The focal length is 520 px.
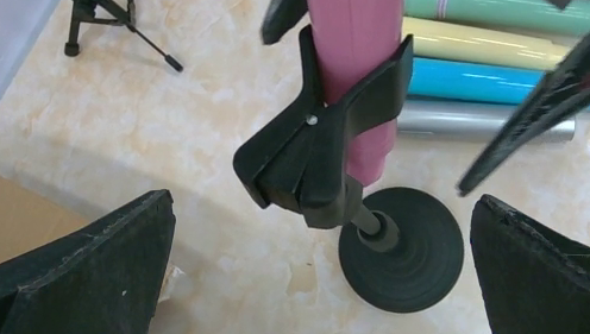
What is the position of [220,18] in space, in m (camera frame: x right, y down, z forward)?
(-0.085, -0.170, 0.584)

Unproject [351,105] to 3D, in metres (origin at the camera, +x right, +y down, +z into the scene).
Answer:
(0.020, -0.022, 0.180)

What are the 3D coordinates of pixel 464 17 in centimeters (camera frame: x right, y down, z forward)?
(15.9, -14.1, 46.9)

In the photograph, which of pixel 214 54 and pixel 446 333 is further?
pixel 214 54

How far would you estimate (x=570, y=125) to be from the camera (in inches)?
16.42

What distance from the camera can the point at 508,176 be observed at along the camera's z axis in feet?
1.47

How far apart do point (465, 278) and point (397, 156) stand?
4.91 inches

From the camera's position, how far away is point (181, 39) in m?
0.59

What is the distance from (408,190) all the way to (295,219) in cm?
11.2

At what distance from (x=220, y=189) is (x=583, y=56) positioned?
422 mm

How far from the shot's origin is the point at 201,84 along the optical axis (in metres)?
0.57

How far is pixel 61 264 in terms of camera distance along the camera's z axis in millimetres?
95

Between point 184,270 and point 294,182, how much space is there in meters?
0.38

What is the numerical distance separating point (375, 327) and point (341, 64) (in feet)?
1.08

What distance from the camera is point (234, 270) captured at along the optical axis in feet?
1.67

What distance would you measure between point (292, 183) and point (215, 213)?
0.37 m

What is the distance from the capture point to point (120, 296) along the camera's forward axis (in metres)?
0.12

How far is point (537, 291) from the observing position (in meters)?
0.10

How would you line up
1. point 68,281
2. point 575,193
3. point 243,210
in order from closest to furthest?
point 68,281 → point 575,193 → point 243,210

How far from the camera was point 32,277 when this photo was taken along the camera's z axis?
3.46 inches

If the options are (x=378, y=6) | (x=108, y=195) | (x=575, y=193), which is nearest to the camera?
(x=378, y=6)

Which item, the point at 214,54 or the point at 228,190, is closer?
the point at 228,190

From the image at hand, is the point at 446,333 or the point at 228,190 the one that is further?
the point at 228,190
